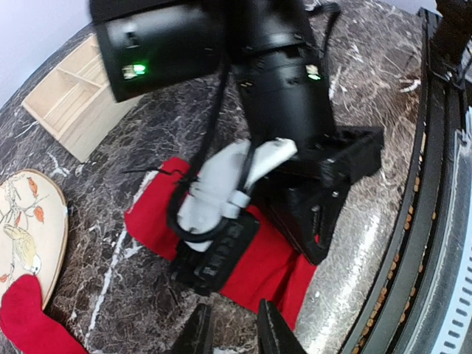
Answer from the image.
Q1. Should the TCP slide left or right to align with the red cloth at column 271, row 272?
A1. The side of the gripper that the red cloth at column 271, row 272 is on is the right.

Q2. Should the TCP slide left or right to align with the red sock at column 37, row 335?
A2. The side of the gripper that the red sock at column 37, row 335 is on is the left.

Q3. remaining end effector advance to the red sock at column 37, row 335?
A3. Counting only the direction the gripper points, the red sock at column 37, row 335 is ahead of the jaw tips by 0.027 m.

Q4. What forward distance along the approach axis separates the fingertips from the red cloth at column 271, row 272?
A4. Along the tool axis, the red cloth at column 271, row 272 sits beyond the tool tip by 0.087 m.

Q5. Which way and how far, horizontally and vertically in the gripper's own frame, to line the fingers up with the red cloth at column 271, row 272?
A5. The in-plane displacement from the gripper axis to the red cloth at column 271, row 272 amounts to 0.032 m to the right and 0.066 m down.

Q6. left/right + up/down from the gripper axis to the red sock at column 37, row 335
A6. The sideways and vertical offset from the gripper's axis to the red sock at column 37, row 335 is 0.193 m to the left and 0.125 m down.

